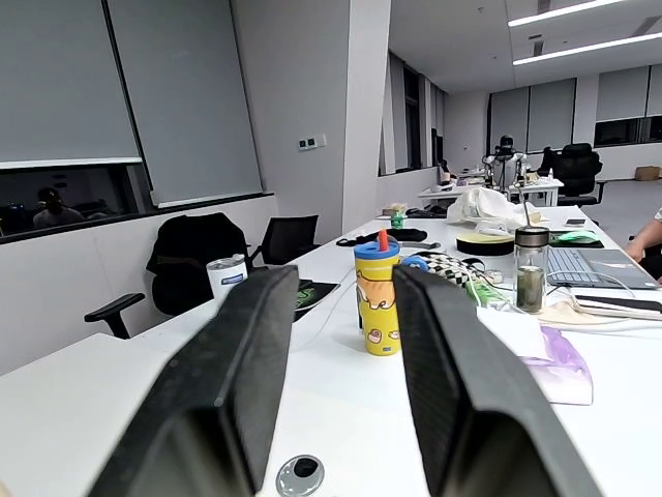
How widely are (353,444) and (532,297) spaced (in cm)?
51.5

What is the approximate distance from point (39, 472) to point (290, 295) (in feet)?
1.876

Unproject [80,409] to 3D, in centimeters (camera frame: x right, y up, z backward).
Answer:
(-44.0, -25.0, -53.7)

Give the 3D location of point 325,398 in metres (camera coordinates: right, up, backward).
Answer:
(-0.019, -0.216, -0.503)

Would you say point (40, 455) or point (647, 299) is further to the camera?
point (647, 299)

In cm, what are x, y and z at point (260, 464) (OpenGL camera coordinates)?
(-1.7, -4.3, -6.8)

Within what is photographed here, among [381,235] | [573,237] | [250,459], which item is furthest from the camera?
[573,237]

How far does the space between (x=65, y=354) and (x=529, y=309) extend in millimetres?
1060

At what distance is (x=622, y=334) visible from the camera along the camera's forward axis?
577mm

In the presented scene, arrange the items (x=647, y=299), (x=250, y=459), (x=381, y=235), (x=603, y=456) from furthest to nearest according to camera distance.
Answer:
(x=647, y=299)
(x=381, y=235)
(x=603, y=456)
(x=250, y=459)

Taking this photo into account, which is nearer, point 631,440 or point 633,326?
point 631,440

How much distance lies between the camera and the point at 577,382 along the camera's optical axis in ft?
1.404

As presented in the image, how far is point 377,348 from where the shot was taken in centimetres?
60.4

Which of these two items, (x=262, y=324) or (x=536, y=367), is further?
(x=536, y=367)

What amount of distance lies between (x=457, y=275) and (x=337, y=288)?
372 mm

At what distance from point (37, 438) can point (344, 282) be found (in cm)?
77.3

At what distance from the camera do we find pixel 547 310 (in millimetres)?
689

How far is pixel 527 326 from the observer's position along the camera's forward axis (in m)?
0.500

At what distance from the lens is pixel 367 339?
2.012 feet

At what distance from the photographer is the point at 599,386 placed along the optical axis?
0.464 m

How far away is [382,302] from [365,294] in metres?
0.034

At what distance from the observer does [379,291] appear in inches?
22.17

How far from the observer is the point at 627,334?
1.887 ft
